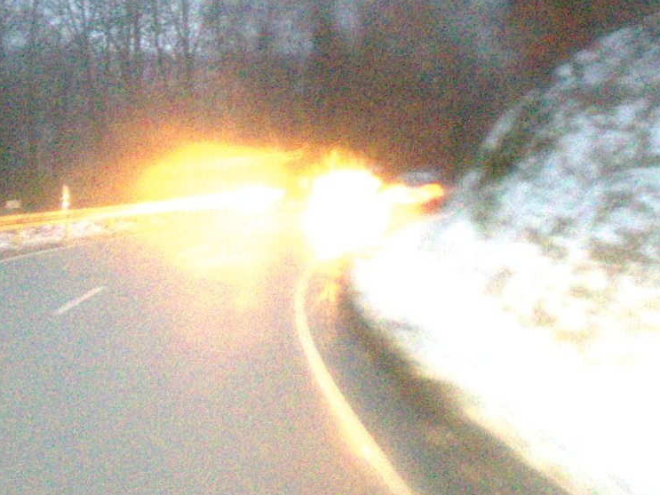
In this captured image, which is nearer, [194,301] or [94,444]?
[94,444]

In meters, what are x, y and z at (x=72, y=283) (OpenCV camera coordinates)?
(-3.77, 0.51, 20.80)

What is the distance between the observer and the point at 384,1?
1554 inches

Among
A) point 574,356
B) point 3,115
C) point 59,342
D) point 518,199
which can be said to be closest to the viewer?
point 574,356

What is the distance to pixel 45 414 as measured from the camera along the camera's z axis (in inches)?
383

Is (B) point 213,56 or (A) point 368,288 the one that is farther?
(B) point 213,56

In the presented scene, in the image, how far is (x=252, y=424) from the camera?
9.43 metres

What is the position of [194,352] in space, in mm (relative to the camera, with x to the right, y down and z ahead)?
(-1233, 918, 13118)

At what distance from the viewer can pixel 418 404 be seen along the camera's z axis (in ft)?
35.3

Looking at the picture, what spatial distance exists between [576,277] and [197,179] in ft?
156

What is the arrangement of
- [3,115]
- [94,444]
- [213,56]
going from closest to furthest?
[94,444]
[3,115]
[213,56]

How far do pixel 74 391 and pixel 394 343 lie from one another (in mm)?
4123

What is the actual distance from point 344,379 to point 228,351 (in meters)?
1.99

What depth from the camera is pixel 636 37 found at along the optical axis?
67.3 feet

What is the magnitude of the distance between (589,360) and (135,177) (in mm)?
42587

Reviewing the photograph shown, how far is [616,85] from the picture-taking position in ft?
57.9

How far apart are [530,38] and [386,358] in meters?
12.5

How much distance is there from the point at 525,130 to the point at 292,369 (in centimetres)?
1265

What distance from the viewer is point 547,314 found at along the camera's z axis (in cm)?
1420

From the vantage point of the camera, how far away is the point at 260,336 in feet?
48.3

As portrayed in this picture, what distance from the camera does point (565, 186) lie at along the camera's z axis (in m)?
18.1

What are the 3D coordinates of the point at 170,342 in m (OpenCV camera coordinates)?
(-1.52, 0.87, 13.72)

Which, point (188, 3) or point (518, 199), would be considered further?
point (188, 3)
